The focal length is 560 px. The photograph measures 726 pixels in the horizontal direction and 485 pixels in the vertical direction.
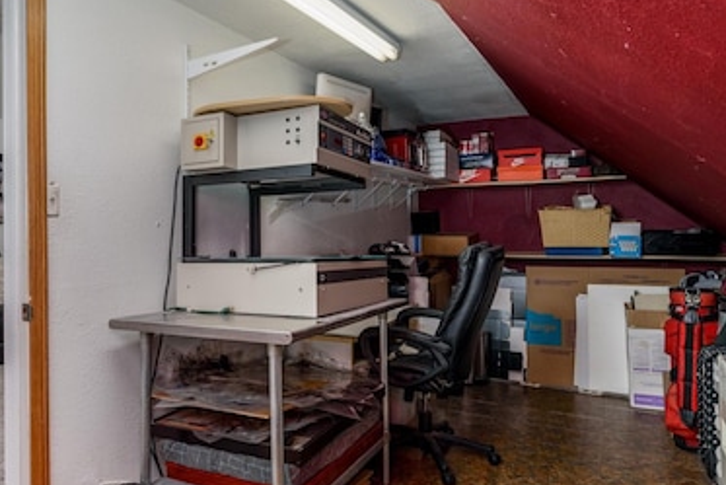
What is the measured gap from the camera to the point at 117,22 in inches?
79.2

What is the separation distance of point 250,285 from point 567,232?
3.09 m

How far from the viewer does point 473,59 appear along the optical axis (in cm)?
321

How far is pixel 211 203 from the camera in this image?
101 inches

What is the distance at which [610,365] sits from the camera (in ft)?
14.1

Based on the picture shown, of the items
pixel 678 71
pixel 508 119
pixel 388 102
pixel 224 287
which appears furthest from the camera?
pixel 508 119

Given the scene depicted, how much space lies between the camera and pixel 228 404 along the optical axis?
6.37ft

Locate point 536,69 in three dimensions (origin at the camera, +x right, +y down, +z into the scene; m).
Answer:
(0.67, -0.69, 2.35)

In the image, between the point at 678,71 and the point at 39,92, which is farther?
the point at 39,92

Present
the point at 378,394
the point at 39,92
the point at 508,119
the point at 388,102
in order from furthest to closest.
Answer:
the point at 508,119
the point at 388,102
the point at 378,394
the point at 39,92

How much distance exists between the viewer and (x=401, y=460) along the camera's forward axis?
2.91 m

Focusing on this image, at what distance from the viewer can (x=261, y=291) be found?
6.71 ft

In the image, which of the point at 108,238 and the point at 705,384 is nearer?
the point at 108,238

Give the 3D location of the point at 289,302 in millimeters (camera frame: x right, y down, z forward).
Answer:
(-274, 213, 2002)

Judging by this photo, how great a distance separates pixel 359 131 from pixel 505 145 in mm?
2850

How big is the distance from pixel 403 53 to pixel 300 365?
1.72 m

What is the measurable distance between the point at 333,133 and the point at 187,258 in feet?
2.51

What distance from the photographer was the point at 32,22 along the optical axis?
1.67 meters

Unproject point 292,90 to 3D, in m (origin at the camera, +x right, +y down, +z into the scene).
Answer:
(-0.42, -0.88, 3.22)

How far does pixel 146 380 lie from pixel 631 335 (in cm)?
322

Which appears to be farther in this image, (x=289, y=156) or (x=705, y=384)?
(x=705, y=384)

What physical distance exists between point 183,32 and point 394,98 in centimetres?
203

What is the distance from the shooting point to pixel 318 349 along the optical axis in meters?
2.66
